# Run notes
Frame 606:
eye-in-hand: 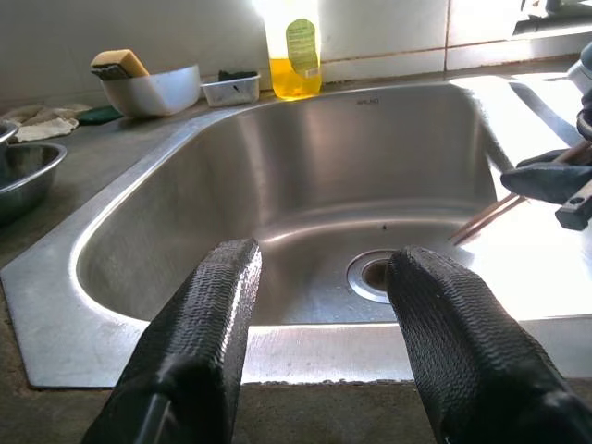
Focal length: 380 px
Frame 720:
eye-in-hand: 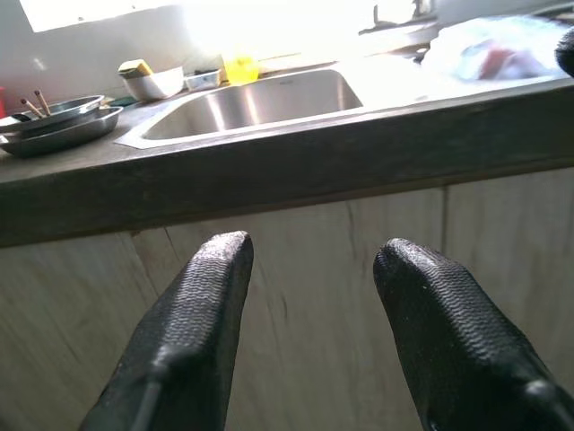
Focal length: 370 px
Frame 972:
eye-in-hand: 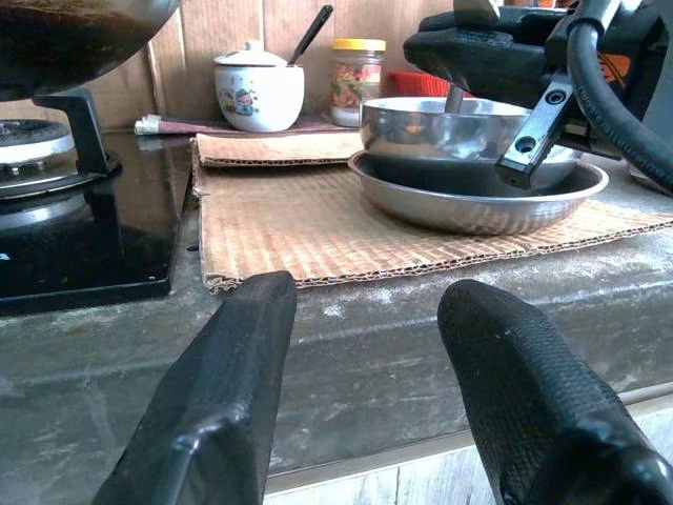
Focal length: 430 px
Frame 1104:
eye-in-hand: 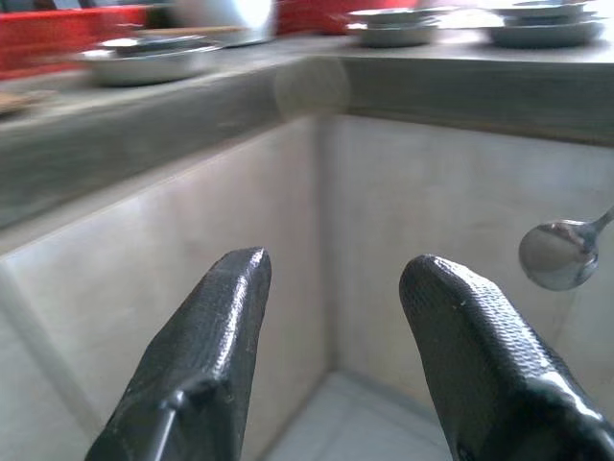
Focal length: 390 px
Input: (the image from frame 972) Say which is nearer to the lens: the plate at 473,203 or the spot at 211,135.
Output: The plate at 473,203.
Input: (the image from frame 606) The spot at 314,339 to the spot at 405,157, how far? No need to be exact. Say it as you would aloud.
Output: Forty-five centimetres.
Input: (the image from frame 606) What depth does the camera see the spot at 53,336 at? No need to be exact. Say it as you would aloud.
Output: Fifteen centimetres.
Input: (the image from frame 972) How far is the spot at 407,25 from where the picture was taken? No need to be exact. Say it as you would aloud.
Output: Sixty-seven centimetres.
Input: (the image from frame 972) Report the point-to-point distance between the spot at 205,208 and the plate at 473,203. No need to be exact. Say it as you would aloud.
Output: Sixteen centimetres.
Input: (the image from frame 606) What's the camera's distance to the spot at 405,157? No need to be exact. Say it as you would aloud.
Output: Fifty-four centimetres.
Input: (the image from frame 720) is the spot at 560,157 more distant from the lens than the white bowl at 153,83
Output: No.
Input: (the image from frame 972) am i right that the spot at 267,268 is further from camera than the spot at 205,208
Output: No.
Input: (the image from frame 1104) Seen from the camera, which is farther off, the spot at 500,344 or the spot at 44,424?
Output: The spot at 44,424.
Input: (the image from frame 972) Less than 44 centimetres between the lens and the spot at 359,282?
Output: Yes.
